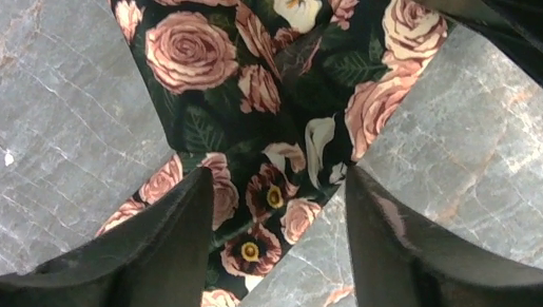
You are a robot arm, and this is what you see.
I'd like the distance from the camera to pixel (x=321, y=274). 183 mm
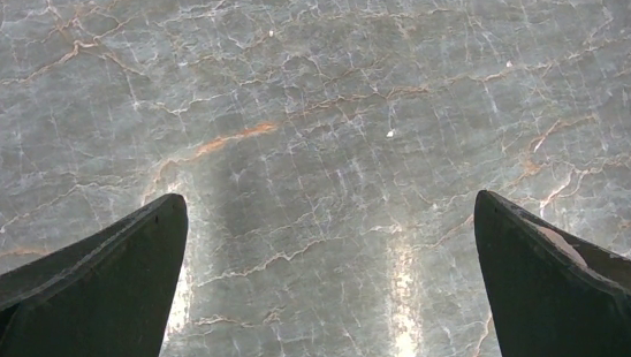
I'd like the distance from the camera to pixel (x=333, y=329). 330 mm
